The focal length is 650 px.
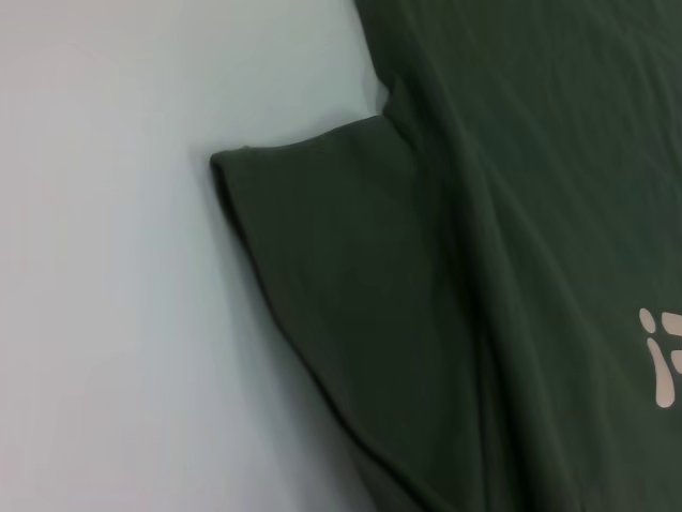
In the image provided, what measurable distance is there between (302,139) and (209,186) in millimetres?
46

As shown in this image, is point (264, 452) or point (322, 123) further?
point (322, 123)

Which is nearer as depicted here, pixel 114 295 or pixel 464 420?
pixel 114 295

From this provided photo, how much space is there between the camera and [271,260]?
0.203 metres

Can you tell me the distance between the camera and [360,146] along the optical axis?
0.245m

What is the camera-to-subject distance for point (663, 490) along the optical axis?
0.282 metres

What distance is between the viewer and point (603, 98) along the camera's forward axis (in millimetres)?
388

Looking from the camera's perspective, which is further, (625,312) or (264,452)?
(625,312)

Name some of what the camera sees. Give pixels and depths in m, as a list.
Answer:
- shirt (449, 277): 0.248 m

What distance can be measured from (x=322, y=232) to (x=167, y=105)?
0.210 ft

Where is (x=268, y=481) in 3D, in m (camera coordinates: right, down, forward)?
(-0.020, 0.062, 0.179)

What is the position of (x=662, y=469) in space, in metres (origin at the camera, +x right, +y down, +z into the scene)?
(0.139, 0.093, 0.287)

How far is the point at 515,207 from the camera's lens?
28.5cm

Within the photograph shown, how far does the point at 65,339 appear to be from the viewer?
0.161 metres

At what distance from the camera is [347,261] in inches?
8.77

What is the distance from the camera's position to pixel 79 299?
0.167m

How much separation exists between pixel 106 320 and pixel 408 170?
133 mm

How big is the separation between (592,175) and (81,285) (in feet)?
0.887
